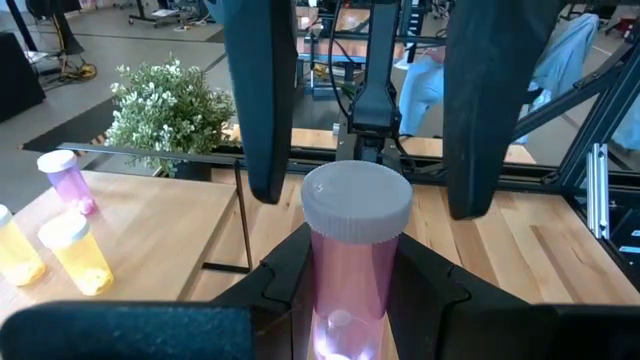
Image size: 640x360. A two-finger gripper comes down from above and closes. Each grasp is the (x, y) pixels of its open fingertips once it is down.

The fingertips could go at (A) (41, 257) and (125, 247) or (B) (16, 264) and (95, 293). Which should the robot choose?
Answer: A

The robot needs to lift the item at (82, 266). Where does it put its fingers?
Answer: [[40, 276], [115, 238]]

